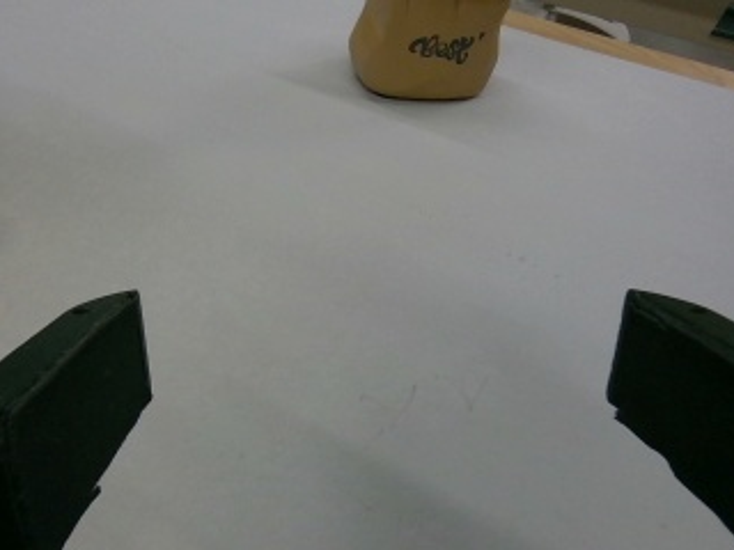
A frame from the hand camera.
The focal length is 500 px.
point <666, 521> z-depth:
145 millimetres.
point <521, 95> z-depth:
305 millimetres.
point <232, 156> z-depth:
231 millimetres.
